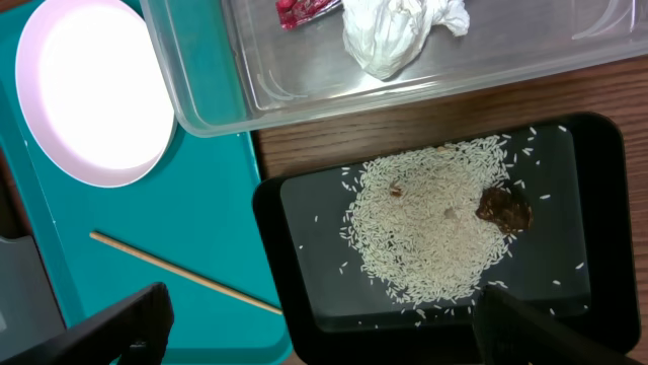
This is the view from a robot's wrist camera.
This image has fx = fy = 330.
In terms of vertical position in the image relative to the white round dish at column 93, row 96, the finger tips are further down.
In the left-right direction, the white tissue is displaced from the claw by 43 mm right.
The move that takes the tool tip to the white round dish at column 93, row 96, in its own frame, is 240 mm left, 10 mm up and 273 mm forward.
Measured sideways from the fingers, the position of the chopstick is 200 mm left.
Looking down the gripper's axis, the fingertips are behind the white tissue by 167 mm.
